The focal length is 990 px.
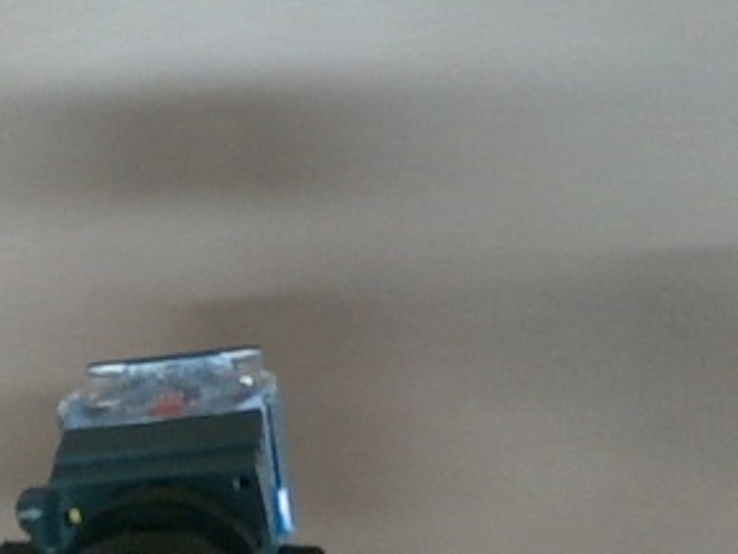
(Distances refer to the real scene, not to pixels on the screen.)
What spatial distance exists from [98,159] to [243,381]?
0.101 m

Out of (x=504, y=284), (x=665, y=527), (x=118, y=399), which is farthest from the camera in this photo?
(x=665, y=527)

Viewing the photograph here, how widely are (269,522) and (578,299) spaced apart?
14.7 cm

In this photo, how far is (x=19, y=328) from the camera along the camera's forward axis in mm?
257

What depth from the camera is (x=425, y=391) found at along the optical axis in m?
0.276

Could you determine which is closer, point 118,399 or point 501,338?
point 118,399

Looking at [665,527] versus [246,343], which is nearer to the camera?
[246,343]

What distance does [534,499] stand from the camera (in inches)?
11.27

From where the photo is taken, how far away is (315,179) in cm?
26.0

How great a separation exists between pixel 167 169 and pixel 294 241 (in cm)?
3.9

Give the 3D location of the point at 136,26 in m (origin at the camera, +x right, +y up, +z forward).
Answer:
(-0.060, 0.064, 0.246)

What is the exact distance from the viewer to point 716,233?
0.912ft

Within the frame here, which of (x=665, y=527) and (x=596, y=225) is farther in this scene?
(x=665, y=527)

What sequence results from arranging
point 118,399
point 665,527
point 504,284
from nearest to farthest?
point 118,399, point 504,284, point 665,527

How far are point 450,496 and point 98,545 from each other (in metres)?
0.165

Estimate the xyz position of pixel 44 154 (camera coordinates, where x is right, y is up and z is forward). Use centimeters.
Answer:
(-8.5, 3.2, 24.9)

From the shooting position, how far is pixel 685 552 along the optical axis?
0.296 meters

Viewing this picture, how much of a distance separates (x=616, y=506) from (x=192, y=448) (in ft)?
0.563

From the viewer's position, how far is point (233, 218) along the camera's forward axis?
25.9cm

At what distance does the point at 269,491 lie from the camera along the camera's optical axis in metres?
0.159

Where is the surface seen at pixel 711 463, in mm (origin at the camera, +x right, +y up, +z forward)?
(94, -52, 291)

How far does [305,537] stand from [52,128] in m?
0.132

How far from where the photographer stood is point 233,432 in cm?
15.8
